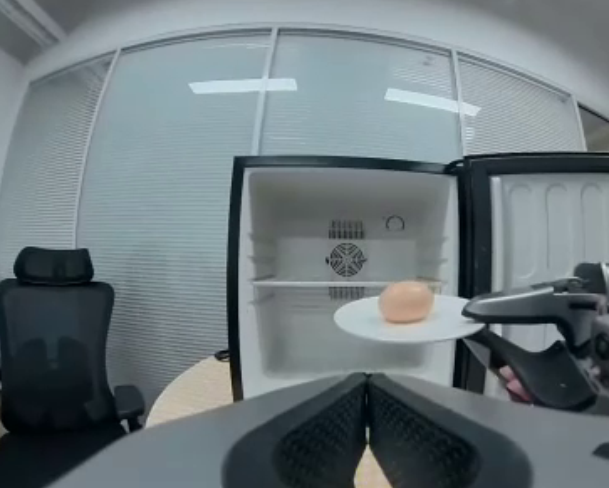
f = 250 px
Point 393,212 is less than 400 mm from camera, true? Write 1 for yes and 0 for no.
0
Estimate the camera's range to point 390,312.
Estimated at 218 mm.
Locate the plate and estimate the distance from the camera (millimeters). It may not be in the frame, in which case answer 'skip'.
408,331, 190 mm
